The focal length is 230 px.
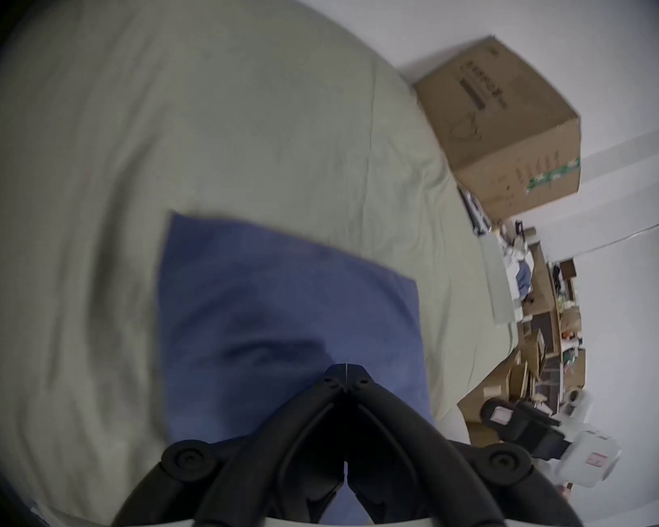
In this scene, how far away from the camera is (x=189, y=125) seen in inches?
5.91

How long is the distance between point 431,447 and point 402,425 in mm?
13

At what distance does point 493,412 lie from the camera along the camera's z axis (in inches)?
6.95

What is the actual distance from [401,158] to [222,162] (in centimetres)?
32.6

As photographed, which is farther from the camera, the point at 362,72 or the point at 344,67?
the point at 362,72

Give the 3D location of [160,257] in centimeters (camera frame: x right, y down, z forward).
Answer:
(-10.7, -0.4, 12.0)

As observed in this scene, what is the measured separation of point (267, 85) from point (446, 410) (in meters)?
0.51

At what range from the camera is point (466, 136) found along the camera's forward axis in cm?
59.9

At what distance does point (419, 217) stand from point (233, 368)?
33.4 centimetres

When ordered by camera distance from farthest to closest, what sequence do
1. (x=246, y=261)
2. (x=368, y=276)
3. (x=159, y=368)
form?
(x=368, y=276) > (x=246, y=261) > (x=159, y=368)

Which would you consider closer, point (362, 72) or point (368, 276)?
point (368, 276)

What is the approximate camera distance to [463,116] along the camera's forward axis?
0.61 metres

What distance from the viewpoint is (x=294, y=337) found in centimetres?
14.7

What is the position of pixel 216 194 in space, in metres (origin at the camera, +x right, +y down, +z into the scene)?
(-0.085, -0.051, 0.155)

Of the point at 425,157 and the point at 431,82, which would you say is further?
the point at 431,82

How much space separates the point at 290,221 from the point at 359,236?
82mm

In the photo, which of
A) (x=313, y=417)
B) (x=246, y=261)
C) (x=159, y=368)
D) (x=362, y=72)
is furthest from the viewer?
(x=362, y=72)

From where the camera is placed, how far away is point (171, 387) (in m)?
0.10

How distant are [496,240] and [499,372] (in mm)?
848

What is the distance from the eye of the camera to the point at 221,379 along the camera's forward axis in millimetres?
115

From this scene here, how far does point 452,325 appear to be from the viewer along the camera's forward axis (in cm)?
33.0

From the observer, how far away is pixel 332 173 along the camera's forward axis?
9.59 inches

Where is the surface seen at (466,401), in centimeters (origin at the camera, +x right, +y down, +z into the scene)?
(74.0, 76.6, 95.6)
